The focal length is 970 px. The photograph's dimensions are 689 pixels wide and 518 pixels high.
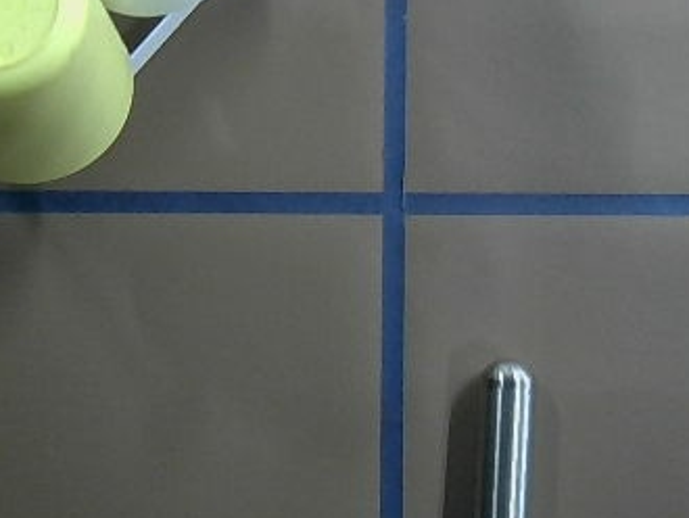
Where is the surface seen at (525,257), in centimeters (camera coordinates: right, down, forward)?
(7.9, 0.0, 41.9)

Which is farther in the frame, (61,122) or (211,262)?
(211,262)

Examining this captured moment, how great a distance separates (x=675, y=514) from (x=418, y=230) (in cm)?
16.5

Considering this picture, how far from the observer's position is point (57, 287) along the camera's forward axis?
1.424 feet

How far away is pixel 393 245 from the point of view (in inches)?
16.68

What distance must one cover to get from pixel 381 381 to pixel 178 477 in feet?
0.311

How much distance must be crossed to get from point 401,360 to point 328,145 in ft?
0.326

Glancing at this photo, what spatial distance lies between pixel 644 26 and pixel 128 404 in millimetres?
279

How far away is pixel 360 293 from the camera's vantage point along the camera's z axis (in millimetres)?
423

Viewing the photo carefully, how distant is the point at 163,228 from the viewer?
432mm

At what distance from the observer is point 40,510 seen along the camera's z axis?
428 mm

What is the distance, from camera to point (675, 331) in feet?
1.349

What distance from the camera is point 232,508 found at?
0.421 metres

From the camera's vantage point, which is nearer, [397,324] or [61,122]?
[61,122]

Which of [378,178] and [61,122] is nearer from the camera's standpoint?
[61,122]

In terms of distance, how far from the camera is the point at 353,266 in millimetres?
424

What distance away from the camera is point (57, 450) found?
1.407ft

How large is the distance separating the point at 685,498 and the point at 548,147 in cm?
16.3

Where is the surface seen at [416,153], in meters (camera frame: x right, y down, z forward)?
(0.032, -0.046, 0.426)

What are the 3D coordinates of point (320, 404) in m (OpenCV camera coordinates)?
(-0.010, 0.062, 0.421)

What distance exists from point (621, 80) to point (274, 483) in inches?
9.12
